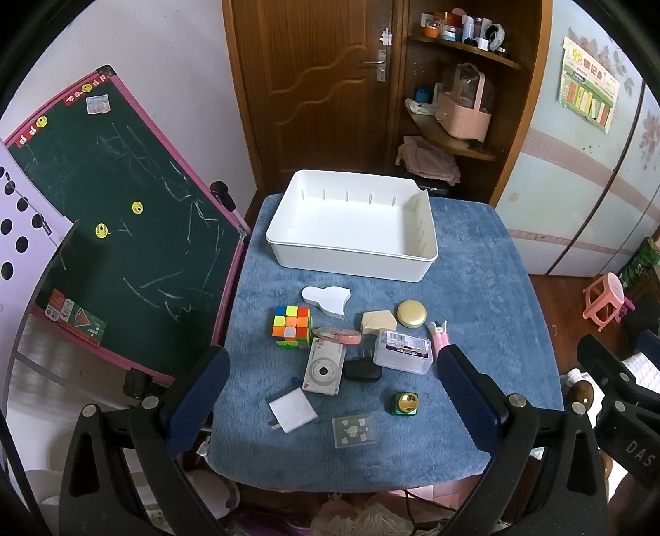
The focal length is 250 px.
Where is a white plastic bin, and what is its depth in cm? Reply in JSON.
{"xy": [351, 224], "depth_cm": 57.8}
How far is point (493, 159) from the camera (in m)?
0.771
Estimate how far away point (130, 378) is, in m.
0.327
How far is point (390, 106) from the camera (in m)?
1.130
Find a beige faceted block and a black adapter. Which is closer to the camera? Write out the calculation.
Beige faceted block: at (378, 322), depth ≈ 41.6 cm
Black adapter: at (362, 370), depth ≈ 37.0 cm
Depths: 37.0 < 41.6
Closer: black adapter
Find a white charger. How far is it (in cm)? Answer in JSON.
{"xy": [293, 409], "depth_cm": 33.1}
